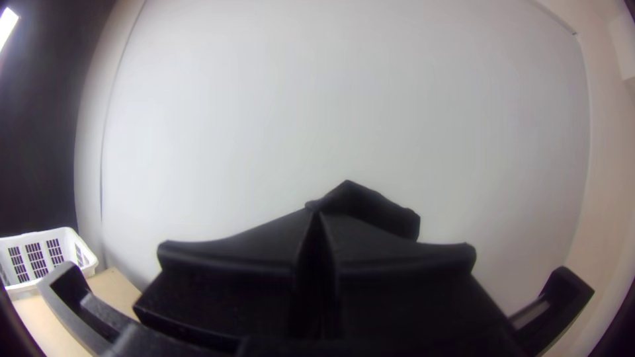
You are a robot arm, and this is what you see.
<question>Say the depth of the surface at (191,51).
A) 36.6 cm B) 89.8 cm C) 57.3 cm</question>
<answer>C)</answer>
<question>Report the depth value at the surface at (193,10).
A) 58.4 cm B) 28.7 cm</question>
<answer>A)</answer>
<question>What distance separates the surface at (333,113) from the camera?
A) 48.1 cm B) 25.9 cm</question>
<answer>A)</answer>
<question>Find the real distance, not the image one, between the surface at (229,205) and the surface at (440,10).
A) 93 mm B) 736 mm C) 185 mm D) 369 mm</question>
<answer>B)</answer>
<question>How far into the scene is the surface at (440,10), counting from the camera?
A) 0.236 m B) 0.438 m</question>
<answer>B)</answer>
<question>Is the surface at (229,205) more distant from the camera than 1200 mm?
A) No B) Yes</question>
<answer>A)</answer>
